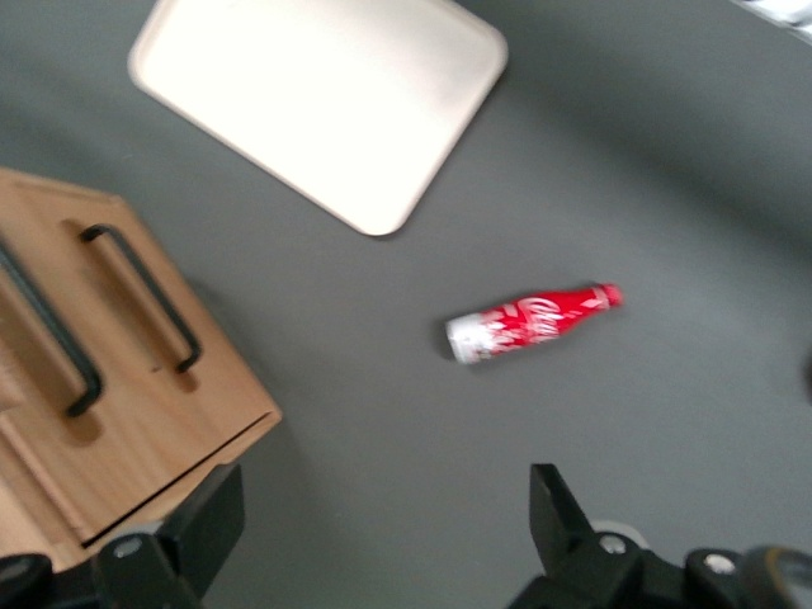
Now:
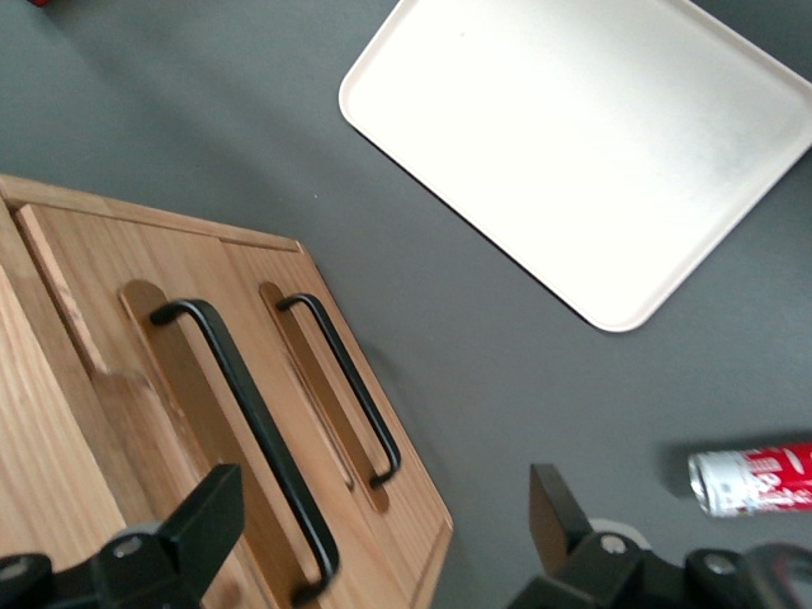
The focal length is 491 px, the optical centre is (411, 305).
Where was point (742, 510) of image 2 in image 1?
[480, 353]
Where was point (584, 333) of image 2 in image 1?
[361, 241]
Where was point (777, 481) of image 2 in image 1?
[500, 326]
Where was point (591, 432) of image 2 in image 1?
[378, 320]
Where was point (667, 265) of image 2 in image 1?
[413, 178]
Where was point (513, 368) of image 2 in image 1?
[310, 278]
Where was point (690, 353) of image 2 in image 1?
[441, 245]
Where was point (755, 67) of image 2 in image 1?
[452, 18]
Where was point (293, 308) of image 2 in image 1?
[99, 238]
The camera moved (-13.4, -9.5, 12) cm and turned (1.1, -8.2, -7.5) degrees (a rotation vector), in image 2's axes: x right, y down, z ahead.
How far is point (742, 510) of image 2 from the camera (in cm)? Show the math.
In image 1: (480, 353)
Lens distortion: small
Corrected for the turn = (480, 353) rotated by (-1.1, 8.2, 7.5) degrees = (546, 378)
Parallax in x = 546 − 742 = -196 px
Pixels from centre = 546 − 411 = 135 px
Depth = (focal length × move right − pixels from centre × move ahead) / parallax = (491 × (-13.4) − 135 × 12) / (-196) = (-6579.4 − 1620) / (-196) = -8199.4 / (-196) = 41.8 cm
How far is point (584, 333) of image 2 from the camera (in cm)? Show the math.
In image 1: (361, 241)
Lens distortion: small
Corrected for the turn = (361, 241) rotated by (-1.1, 8.2, 7.5) degrees = (439, 249)
Parallax in x = 439 − 584 = -145 px
Pixels from centre = 439 − 411 = 28 px
Depth = (focal length × move right − pixels from centre × move ahead) / parallax = (491 × (-13.4) − 28 × 12) / (-145) = (-6579.4 − 336) / (-145) = -6915.4 / (-145) = 47.7 cm
